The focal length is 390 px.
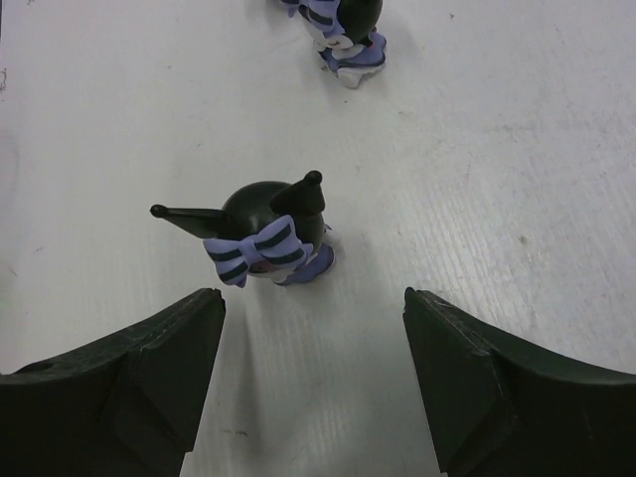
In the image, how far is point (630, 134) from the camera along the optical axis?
14.2 centimetres

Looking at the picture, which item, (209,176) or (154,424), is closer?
(154,424)

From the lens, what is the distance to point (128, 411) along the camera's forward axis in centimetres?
7.7

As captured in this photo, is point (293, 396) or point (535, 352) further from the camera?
point (293, 396)

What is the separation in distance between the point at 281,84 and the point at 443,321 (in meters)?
0.141

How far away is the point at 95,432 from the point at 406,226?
123 mm

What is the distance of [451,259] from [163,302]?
0.418 feet

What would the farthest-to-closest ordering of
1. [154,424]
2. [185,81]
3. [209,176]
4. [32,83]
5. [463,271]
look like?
[32,83] → [185,81] → [209,176] → [463,271] → [154,424]

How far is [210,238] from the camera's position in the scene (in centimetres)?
12.8

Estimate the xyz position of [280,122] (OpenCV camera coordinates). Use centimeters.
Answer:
(-1.7, -5.5, 18.9)

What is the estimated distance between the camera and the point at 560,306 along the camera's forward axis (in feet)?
0.438

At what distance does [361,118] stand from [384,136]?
0.048 ft

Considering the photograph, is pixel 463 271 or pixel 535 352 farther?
pixel 463 271

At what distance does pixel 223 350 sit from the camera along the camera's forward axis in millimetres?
164

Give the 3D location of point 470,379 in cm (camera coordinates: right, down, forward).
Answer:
(3.5, 3.2, 8.9)

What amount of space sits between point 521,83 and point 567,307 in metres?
0.091

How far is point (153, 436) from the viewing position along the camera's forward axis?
0.289 ft

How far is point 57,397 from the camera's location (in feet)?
0.184

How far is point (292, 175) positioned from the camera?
17.8cm

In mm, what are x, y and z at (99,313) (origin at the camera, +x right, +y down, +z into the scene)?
(-105, 37, 188)

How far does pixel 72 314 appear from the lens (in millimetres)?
193

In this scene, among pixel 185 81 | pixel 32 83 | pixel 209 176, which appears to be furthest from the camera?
pixel 32 83

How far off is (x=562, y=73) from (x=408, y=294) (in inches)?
4.31
